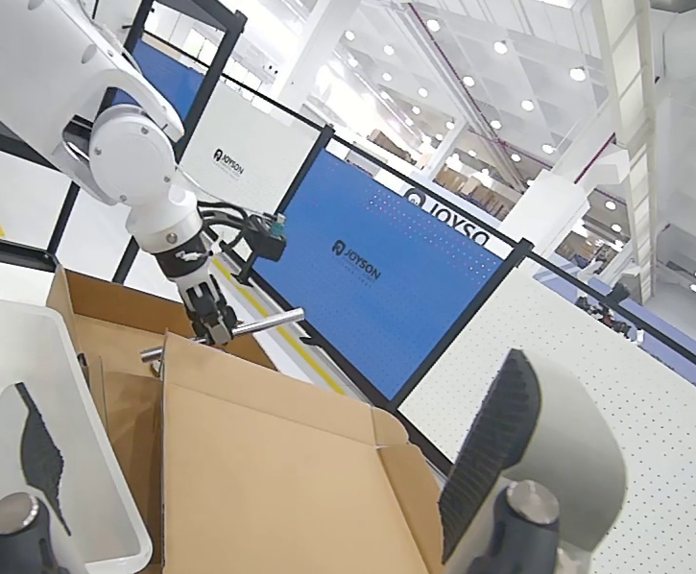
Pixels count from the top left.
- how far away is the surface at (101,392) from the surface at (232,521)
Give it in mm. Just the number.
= 181
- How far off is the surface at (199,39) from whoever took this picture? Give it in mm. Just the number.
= 4211
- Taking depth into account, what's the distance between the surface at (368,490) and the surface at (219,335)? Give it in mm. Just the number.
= 247
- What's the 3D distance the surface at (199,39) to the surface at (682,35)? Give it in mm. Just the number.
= 3872
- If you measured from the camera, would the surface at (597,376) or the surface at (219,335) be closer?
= surface at (219,335)
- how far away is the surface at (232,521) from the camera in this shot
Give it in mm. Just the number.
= 345
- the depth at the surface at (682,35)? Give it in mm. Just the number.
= 3751
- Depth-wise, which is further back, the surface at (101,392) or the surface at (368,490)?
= surface at (368,490)
